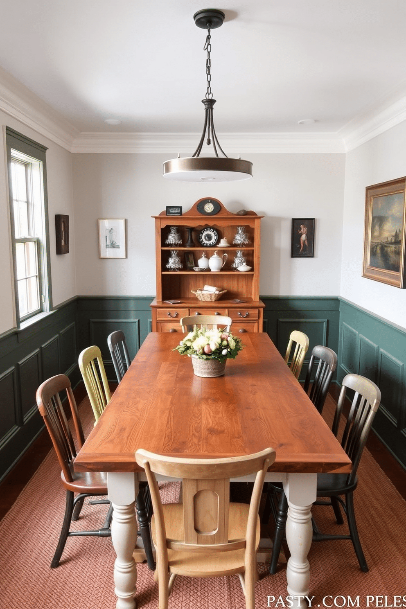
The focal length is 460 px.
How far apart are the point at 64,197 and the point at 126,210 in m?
0.69

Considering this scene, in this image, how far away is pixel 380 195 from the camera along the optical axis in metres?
3.94

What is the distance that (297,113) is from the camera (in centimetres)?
414

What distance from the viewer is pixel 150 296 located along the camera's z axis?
17.4ft

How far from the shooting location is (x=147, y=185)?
511 cm

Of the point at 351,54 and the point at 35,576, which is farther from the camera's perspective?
the point at 351,54

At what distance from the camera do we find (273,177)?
200 inches

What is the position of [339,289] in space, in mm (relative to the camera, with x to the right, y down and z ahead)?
(1554, -175, 5270)

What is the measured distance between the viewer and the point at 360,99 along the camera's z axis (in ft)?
12.1

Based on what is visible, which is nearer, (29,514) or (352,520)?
(352,520)

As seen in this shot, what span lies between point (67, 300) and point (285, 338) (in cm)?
247

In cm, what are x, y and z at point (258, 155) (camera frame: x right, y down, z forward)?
(61, -163, 506)

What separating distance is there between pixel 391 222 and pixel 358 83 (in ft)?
3.56

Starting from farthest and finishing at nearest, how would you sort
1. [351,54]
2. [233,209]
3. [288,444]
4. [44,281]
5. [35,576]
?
[233,209] → [44,281] → [351,54] → [35,576] → [288,444]

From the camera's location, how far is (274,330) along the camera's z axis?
5312mm

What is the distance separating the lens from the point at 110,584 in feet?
7.50

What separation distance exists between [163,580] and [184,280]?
370cm

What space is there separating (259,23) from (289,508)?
7.76ft

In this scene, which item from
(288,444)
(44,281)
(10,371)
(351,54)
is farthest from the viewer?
(44,281)

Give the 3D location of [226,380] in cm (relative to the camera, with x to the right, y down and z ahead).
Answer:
(15, 46, 279)

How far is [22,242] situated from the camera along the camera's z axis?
12.8 feet

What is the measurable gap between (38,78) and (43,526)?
9.60 feet
